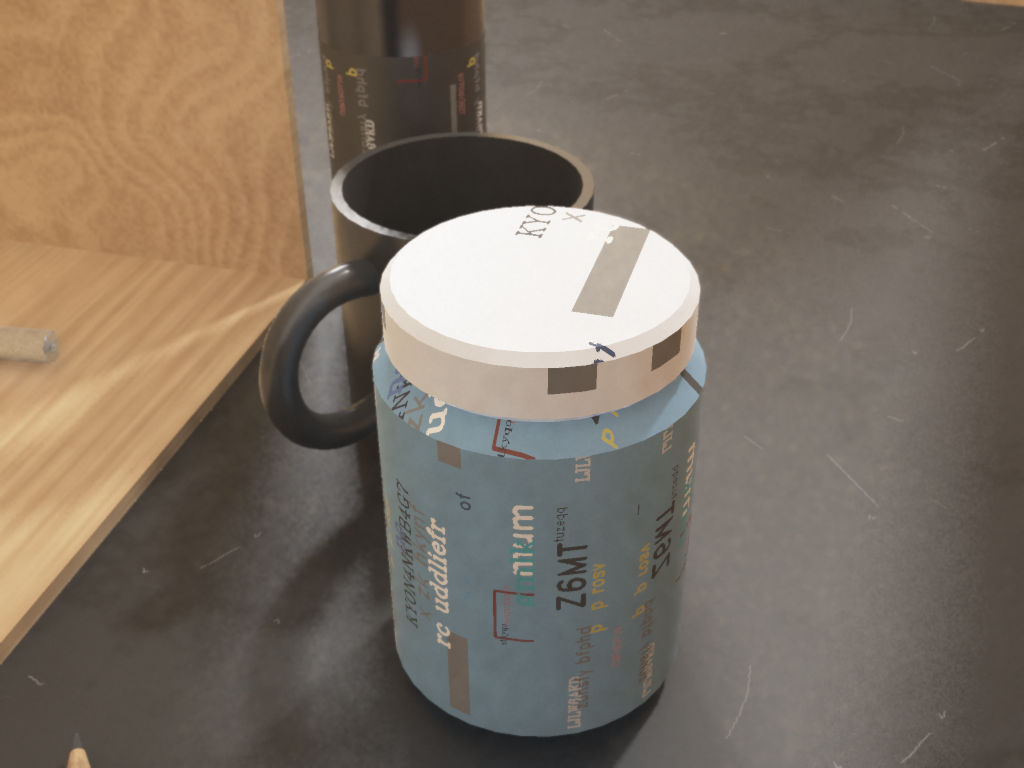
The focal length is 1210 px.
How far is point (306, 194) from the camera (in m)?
0.501
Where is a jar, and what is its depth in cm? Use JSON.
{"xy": [538, 463], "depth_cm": 21.9}
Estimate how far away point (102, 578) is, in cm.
31.0
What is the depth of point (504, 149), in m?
0.358
